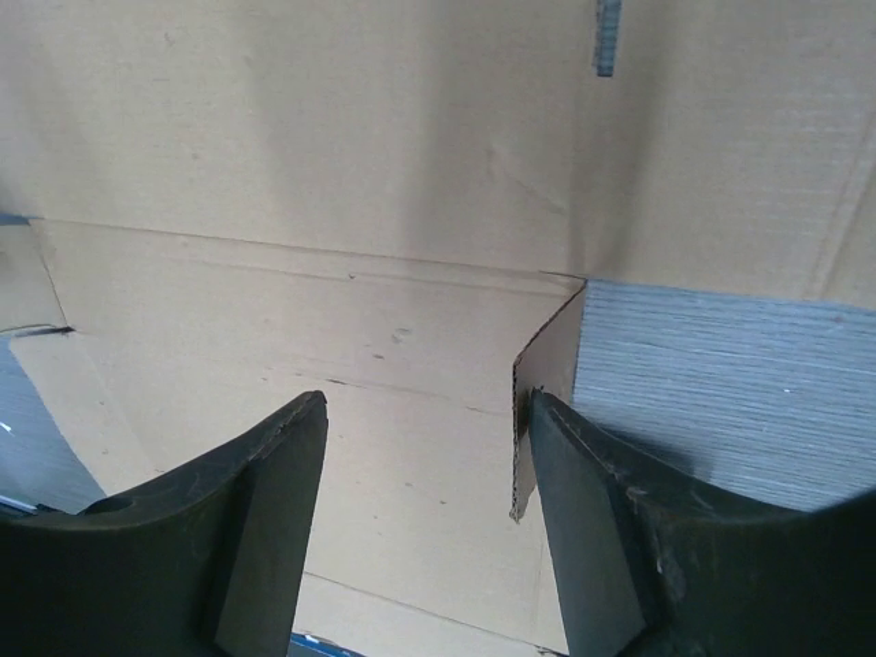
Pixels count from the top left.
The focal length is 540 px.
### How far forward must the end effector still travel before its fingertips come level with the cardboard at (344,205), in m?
0.074 meters

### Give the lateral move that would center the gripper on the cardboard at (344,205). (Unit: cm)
left by 2.8 centimeters

